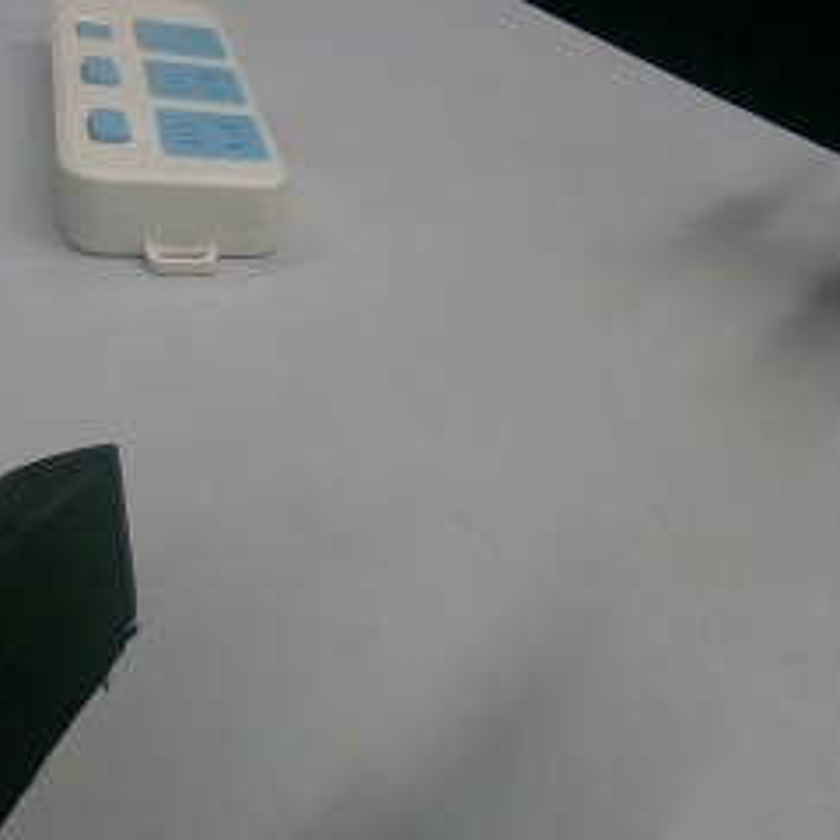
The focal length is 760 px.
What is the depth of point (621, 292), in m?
0.314
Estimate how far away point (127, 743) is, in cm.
14.2
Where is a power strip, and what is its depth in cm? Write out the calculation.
Position in the image: (166, 145)
Edge pixels: (57, 136), (271, 136)
Span in the image = 271 - 57 = 214 px
Physical span ~ 7.0 cm
Distance from the camera = focal length * physical span / span in the image = 760 * 7.0 / 214 = 24.9 cm
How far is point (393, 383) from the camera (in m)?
0.237
